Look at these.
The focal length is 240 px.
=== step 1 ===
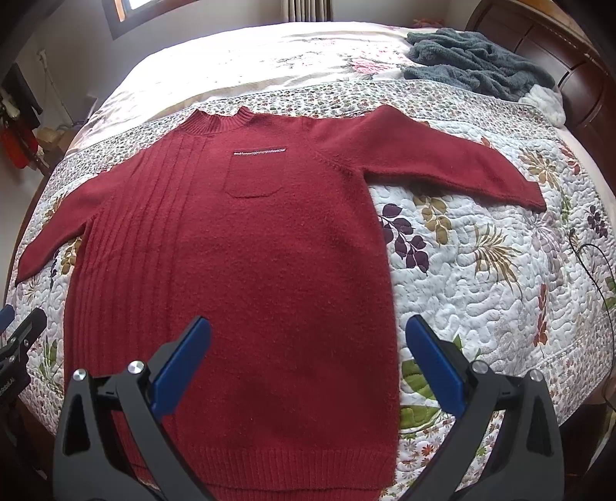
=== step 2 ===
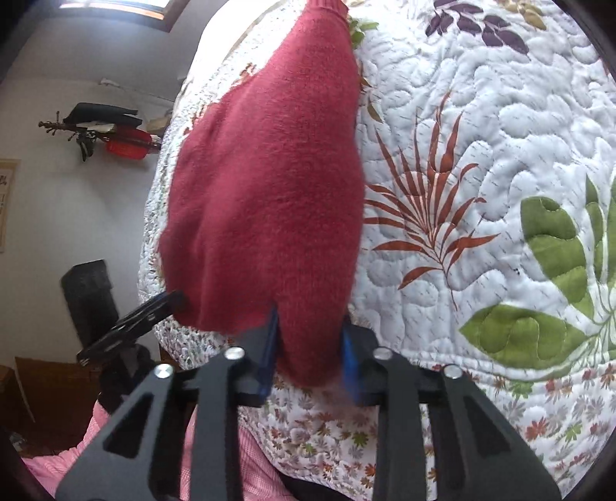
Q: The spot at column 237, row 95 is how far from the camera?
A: 0.209m
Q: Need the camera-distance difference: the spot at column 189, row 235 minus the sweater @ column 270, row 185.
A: 0.084m
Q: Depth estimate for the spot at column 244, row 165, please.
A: 0.145m
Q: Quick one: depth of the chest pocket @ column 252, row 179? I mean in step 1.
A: 0.313m
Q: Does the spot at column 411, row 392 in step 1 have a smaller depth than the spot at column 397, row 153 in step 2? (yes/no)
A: No
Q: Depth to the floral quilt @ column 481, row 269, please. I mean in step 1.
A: 0.240m
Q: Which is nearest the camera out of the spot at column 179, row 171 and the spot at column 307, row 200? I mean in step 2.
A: The spot at column 307, row 200
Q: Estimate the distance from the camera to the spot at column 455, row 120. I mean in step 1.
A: 0.365m
